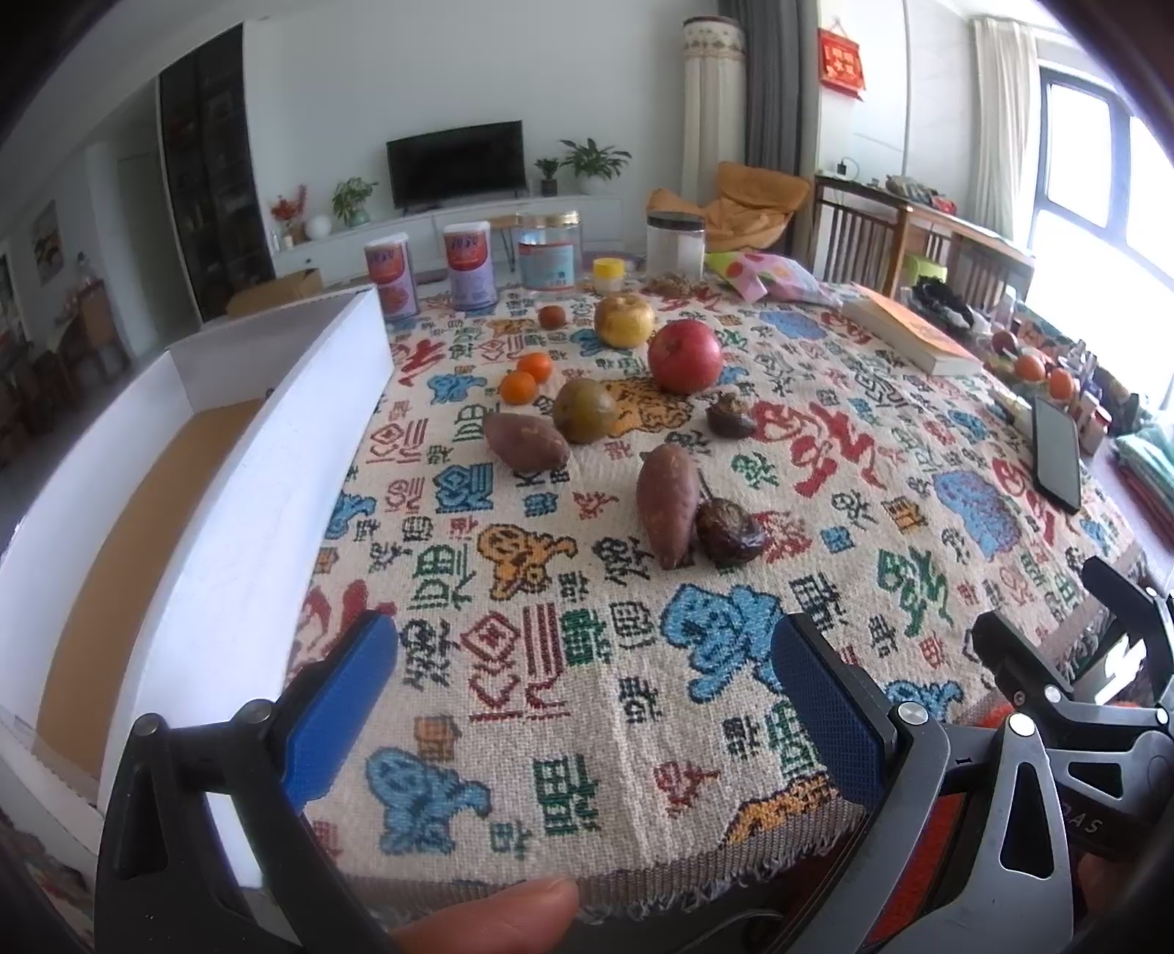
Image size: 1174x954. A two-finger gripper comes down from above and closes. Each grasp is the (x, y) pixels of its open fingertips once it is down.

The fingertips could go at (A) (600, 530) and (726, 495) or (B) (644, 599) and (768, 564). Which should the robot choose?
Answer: A

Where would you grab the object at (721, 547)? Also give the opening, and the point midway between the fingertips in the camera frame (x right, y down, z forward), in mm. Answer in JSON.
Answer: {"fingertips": [[628, 525], [765, 522]], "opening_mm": 88, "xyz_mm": [73, 24, 273]}

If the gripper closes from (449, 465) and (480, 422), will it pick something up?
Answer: No

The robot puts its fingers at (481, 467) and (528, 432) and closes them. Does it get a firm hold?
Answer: Yes

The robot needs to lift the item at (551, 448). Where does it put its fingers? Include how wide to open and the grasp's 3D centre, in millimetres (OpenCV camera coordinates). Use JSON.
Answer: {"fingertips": [[473, 440], [580, 467]], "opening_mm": 90, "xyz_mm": [-42, -24, 330]}

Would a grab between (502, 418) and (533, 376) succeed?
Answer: No

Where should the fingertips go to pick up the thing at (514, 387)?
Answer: [[475, 399], [562, 390]]

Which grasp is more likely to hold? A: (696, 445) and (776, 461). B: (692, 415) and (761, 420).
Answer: B

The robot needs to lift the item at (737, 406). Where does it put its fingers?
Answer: [[694, 415], [767, 432]]

